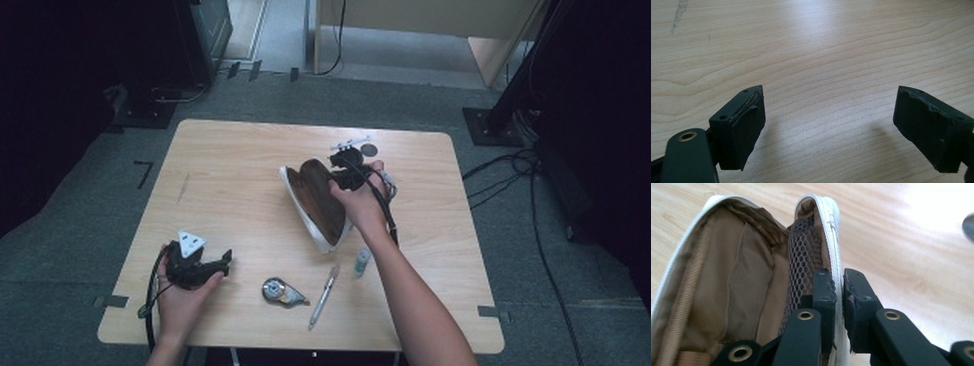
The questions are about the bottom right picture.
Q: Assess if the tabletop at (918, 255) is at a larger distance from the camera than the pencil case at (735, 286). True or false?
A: true
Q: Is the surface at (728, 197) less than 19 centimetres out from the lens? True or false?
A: true
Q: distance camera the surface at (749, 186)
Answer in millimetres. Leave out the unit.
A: 284
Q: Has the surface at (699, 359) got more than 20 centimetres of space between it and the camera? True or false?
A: false
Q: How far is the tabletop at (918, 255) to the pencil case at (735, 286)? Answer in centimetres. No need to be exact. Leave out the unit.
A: 20
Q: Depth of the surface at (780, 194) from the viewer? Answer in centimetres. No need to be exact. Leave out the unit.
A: 27
